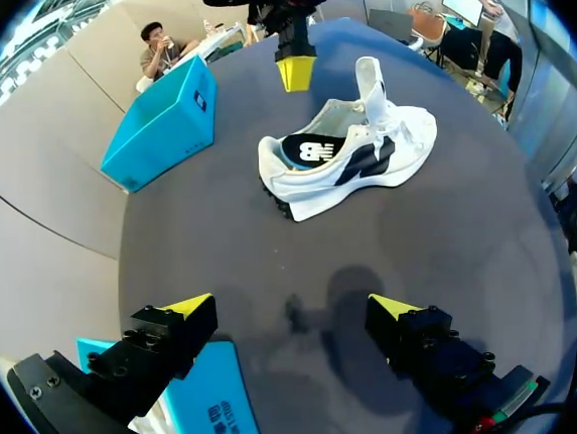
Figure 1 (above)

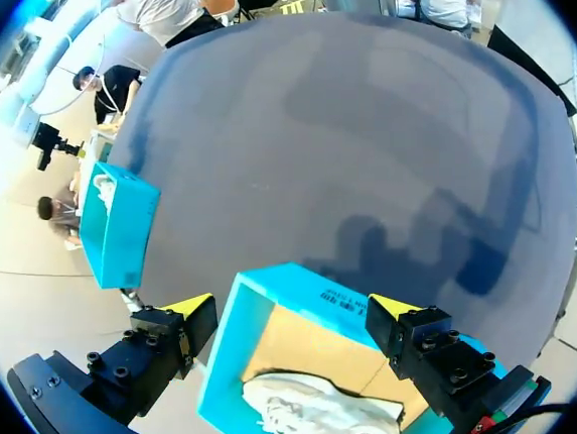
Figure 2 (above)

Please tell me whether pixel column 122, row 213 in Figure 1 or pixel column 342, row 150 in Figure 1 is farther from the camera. pixel column 122, row 213 in Figure 1
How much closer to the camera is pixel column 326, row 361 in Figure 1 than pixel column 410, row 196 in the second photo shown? 6.0 cm
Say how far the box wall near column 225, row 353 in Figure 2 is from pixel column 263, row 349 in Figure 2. around 11.9 cm
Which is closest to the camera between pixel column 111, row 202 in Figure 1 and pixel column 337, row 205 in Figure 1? pixel column 337, row 205 in Figure 1
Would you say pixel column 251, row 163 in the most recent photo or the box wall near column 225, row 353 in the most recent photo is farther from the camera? pixel column 251, row 163 in the most recent photo
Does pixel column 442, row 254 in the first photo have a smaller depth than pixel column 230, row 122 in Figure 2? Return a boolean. true
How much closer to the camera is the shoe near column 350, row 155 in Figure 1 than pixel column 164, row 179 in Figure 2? 27.4 cm
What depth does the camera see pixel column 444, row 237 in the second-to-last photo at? around 23.4 cm
